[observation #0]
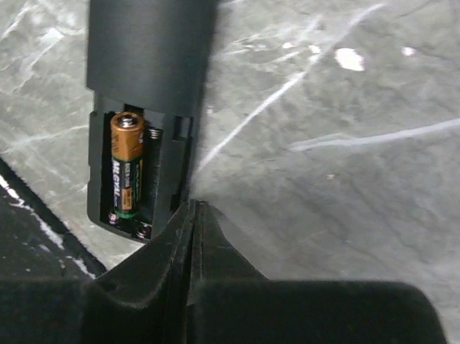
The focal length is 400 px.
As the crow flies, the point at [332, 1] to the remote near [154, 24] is 5.0 centimetres.
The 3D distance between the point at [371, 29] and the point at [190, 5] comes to 5.1 centimetres.
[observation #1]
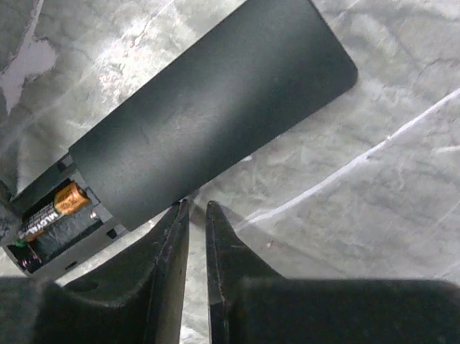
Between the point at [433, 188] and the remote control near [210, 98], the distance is 8.0 centimetres.
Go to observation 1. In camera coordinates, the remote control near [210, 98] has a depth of 12.5 centimetres.
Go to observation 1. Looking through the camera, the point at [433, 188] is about 13.8 centimetres away.
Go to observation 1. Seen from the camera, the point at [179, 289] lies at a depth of 11.6 centimetres.
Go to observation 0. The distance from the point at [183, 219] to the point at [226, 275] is 4.4 centimetres.
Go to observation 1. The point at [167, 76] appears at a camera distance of 12.9 centimetres.
